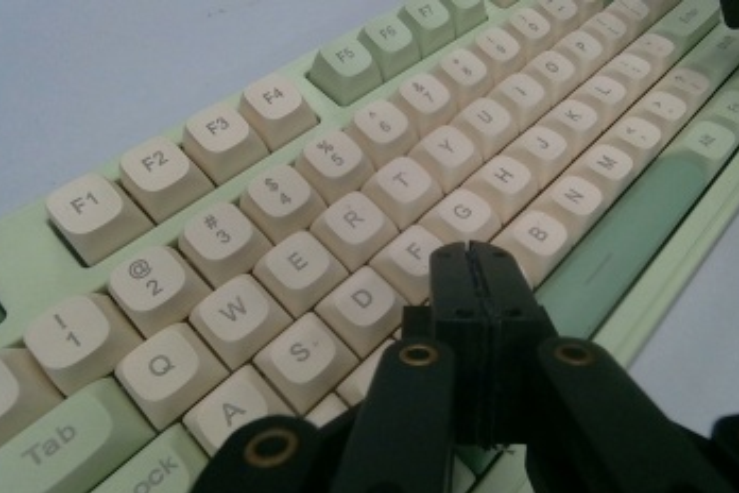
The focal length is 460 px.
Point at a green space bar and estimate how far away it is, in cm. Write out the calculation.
Location: (585, 287)
Edge pixels: (598, 223), (648, 263)
Span in the image = √((648 - 598)² + (263 - 223)²) = 64 px
Real span ≈ 1.8 cm
Depth = focal length × real span / span in the image = 460 × 1.8 / 64 = 12.9 cm
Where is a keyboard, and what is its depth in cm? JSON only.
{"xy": [563, 130], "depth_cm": 15.1}
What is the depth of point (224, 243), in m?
0.115
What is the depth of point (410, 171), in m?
0.134
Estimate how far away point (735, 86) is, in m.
0.170
